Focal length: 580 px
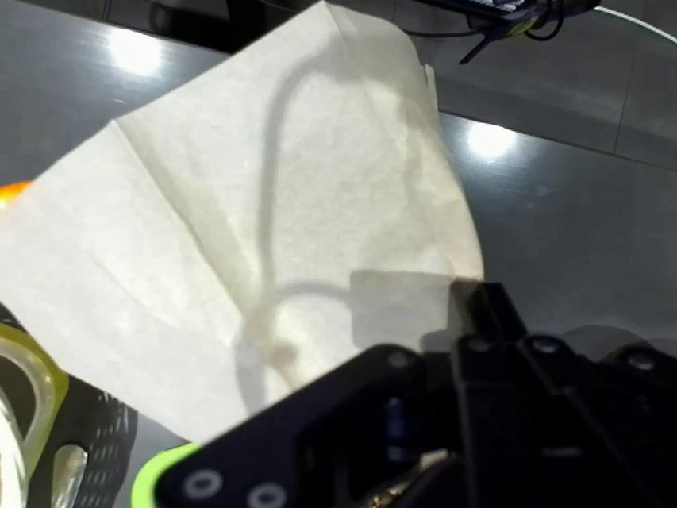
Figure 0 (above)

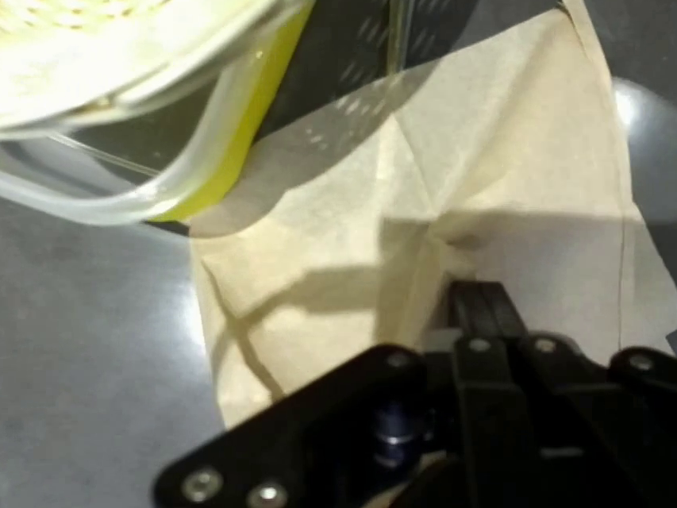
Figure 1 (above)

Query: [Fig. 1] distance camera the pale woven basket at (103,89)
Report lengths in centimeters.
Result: approx. 11.0cm
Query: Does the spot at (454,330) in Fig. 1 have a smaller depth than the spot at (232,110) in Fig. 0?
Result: yes
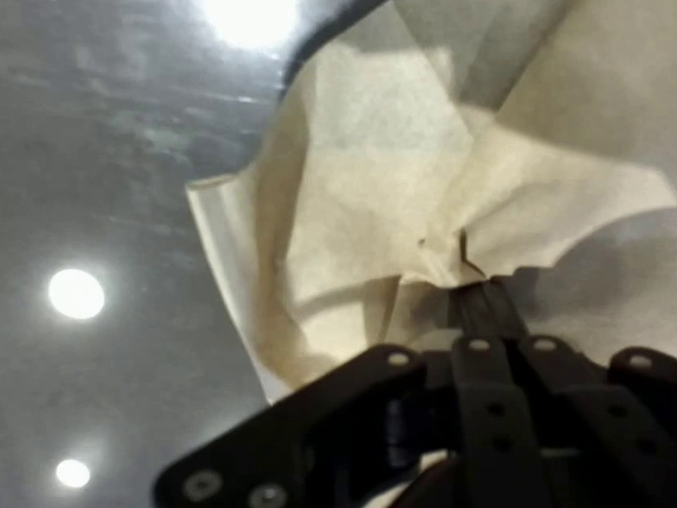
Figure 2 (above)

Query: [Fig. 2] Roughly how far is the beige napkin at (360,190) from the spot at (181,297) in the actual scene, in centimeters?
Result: approx. 6.8cm
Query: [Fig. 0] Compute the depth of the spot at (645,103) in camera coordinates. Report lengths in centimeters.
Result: approx. 133.5cm
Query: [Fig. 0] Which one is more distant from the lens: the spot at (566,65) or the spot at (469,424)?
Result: the spot at (566,65)
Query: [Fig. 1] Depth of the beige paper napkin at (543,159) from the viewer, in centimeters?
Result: approx. 20.2cm
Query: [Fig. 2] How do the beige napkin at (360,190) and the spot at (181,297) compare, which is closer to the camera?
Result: the beige napkin at (360,190)
